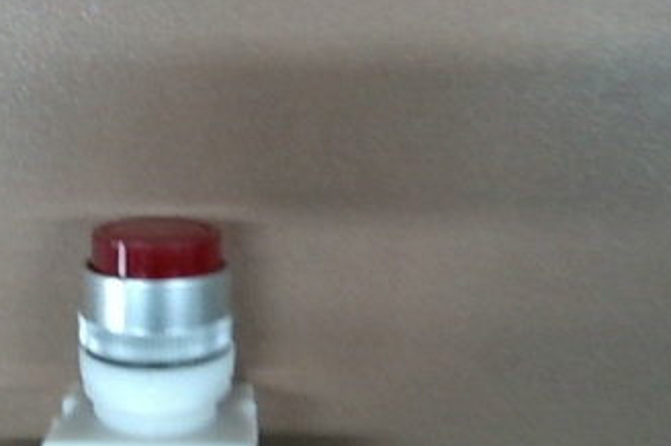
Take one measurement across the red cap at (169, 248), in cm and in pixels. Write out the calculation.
Actual size ≈ 2.2 cm
Edge pixels: (93, 248), (219, 248)
Size in the image = 219 - 93 = 126 px
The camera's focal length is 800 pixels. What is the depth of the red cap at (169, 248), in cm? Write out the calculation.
Depth = focal length * actual size / size in the image = 800 * 2.2 / 126 = 14.0 cm
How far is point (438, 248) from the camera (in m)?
0.157
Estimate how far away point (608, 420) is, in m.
0.165
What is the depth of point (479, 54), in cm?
15.0
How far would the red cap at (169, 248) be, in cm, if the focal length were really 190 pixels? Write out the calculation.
Depth = focal length * actual size / size in the image = 190 * 2.2 / 126 = 3.3 cm
